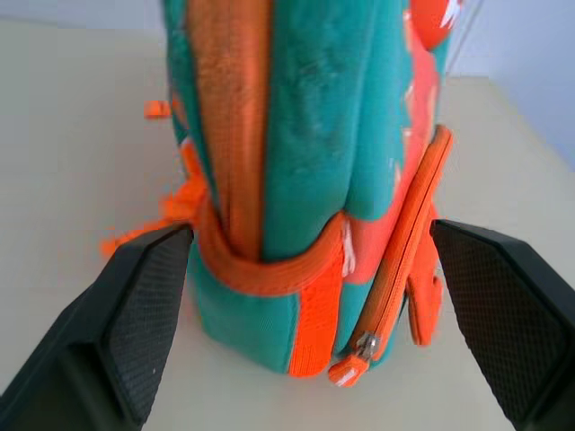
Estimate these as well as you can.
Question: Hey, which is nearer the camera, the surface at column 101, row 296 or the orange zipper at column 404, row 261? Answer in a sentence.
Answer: Between the surface at column 101, row 296 and the orange zipper at column 404, row 261, the one that comes first in depth is the surface at column 101, row 296.

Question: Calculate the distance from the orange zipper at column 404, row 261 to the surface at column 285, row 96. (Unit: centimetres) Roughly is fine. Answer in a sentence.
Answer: The actual distance between the orange zipper at column 404, row 261 and the surface at column 285, row 96 is close to 9 cm.

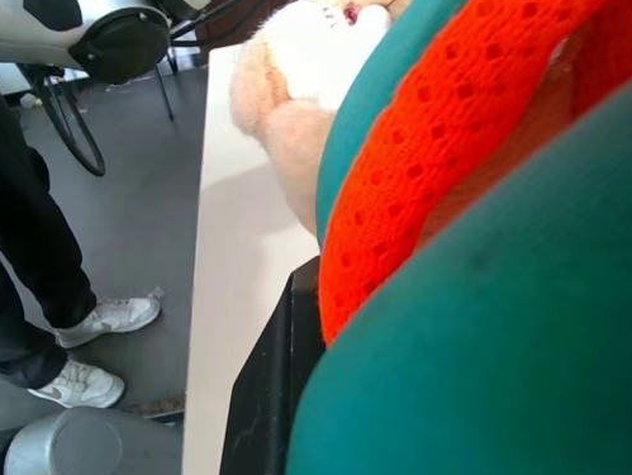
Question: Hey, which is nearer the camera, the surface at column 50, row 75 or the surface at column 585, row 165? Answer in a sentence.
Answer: Between the surface at column 50, row 75 and the surface at column 585, row 165, the one that comes first in depth is the surface at column 585, row 165.

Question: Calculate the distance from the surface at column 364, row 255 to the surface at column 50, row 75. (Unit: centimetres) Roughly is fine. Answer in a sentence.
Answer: The actual distance between the surface at column 364, row 255 and the surface at column 50, row 75 is close to 32 cm.

